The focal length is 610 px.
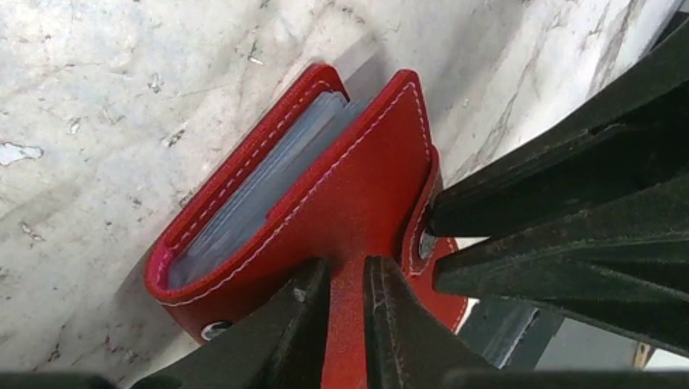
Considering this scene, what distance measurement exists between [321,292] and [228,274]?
0.067 feet

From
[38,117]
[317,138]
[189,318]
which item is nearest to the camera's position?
[38,117]

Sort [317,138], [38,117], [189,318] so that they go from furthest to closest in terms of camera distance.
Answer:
1. [317,138]
2. [189,318]
3. [38,117]

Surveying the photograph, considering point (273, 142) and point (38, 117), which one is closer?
point (38, 117)

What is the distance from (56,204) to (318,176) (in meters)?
0.05

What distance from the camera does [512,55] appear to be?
0.754ft

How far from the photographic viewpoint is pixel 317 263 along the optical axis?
0.446 ft

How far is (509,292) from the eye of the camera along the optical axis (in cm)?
16.0

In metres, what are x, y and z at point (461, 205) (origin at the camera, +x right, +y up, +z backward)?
(0.032, -0.003, -0.165)

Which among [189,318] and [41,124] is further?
[189,318]

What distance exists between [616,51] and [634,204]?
9.05 inches

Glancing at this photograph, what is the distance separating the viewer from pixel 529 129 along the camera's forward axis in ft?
0.87

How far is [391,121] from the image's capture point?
0.492 feet

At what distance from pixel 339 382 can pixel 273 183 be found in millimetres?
66

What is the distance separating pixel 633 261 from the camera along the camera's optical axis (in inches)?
5.59

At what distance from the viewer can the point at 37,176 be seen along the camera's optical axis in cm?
10.7

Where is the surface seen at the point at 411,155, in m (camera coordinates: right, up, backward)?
(0.018, 0.011, -0.163)

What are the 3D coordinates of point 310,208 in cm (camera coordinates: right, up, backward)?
(-0.7, -0.3, -13.6)

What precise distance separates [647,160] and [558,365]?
12.43 inches

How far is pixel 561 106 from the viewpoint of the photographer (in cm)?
28.6

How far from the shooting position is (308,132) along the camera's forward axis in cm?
14.6

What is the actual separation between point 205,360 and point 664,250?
0.357 feet
